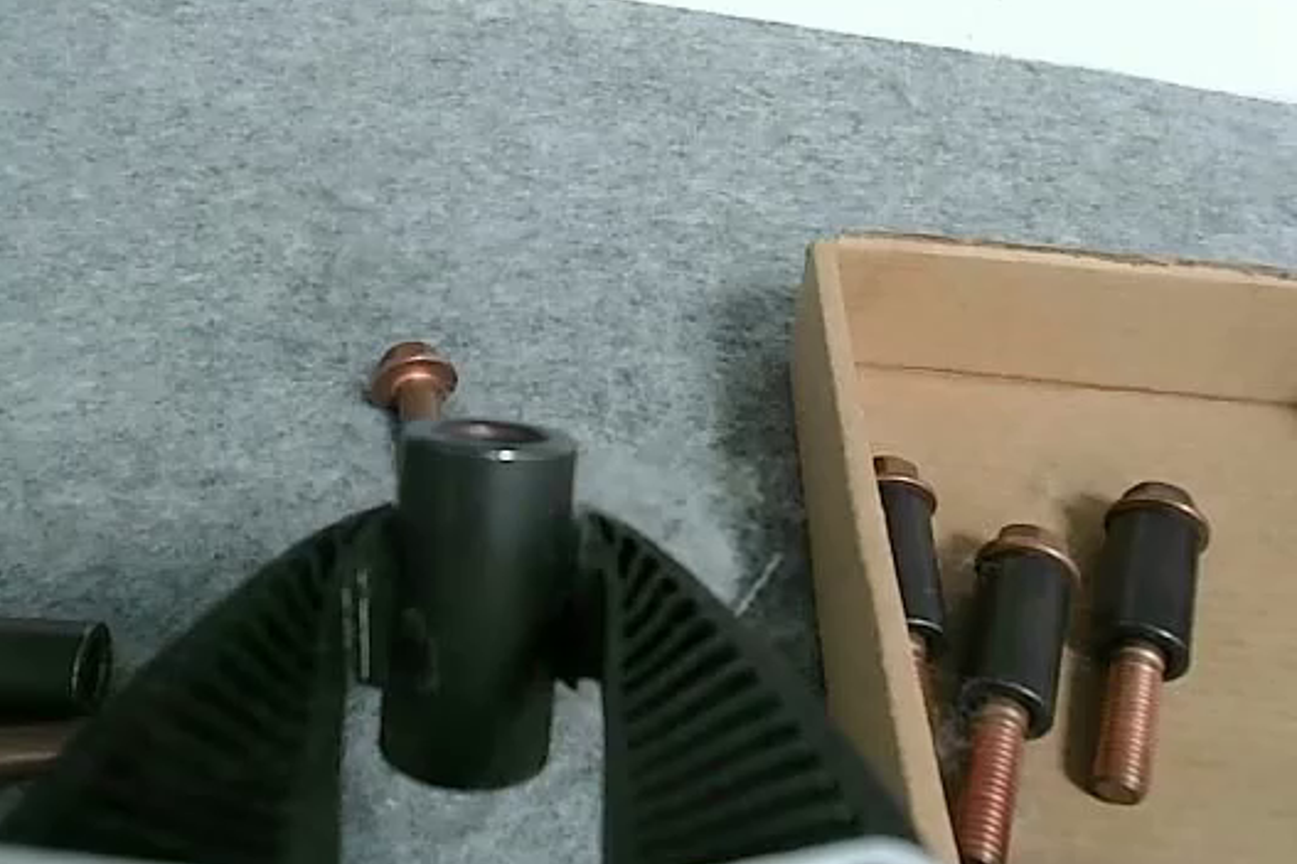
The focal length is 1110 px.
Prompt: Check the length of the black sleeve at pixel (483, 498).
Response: 4.0 cm.

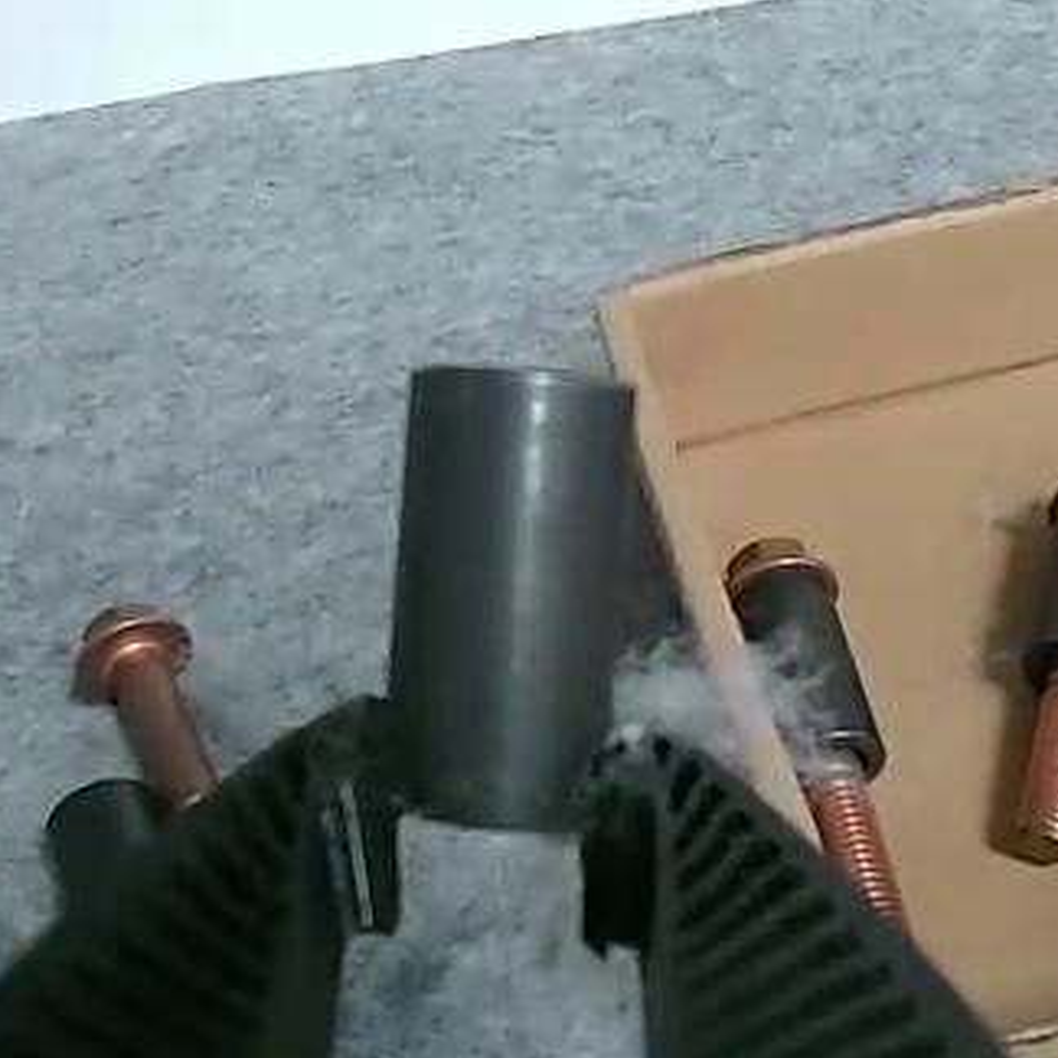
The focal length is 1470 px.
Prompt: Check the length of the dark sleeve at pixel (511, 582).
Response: 3.9 cm.

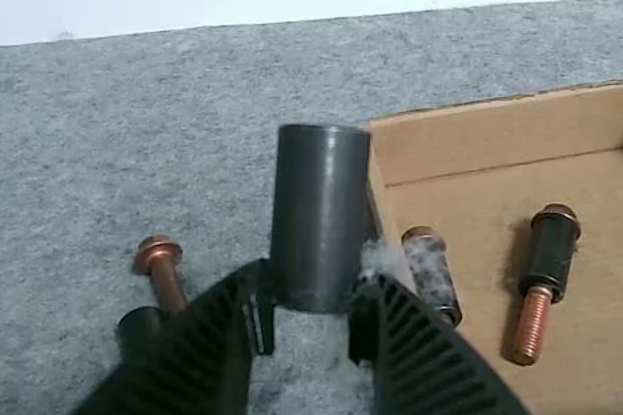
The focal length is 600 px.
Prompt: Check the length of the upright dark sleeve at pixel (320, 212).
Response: 3.7 cm.

